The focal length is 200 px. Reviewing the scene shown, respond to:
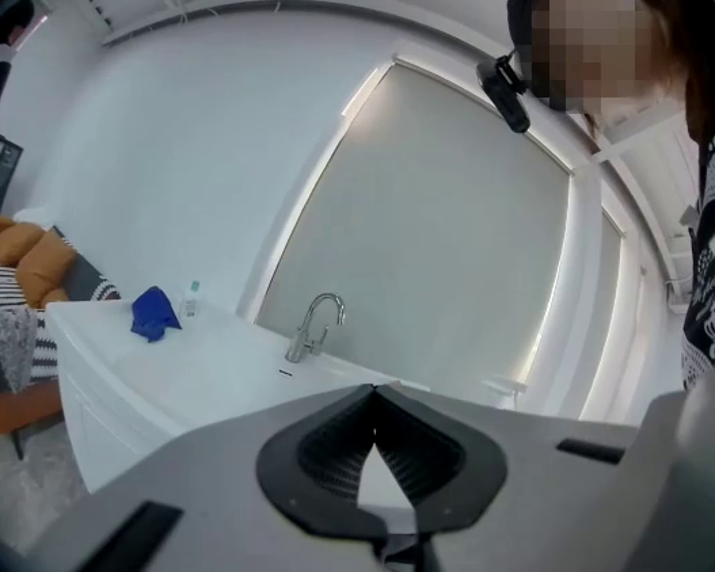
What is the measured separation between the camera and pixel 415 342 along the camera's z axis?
92.7 cm

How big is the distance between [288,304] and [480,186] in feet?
3.868

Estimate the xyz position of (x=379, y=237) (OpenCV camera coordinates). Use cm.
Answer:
(9.8, -22.1, 91.9)

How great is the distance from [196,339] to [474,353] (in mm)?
1192

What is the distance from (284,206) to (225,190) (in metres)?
0.254

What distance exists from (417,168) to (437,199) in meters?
0.194

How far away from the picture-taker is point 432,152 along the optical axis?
0.944 meters

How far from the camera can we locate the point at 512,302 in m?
0.980

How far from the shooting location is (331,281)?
0.900 meters

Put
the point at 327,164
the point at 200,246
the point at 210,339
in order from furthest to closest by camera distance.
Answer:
1. the point at 327,164
2. the point at 200,246
3. the point at 210,339

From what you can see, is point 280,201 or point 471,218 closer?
point 280,201

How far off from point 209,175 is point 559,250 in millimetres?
2024

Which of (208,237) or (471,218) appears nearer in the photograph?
(208,237)

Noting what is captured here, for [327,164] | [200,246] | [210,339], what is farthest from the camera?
[327,164]

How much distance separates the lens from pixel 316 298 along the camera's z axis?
634mm

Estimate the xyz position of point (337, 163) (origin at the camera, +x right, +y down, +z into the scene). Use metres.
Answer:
(-0.105, -0.598, 0.915)

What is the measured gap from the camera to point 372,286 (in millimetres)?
913

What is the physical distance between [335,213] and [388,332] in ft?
1.964

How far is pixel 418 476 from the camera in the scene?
64mm

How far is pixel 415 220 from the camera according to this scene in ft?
3.061

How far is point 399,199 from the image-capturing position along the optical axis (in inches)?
36.56

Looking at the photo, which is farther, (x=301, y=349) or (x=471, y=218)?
(x=471, y=218)

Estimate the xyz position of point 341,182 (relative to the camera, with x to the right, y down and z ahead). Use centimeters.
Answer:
(-8.2, -49.2, 91.3)
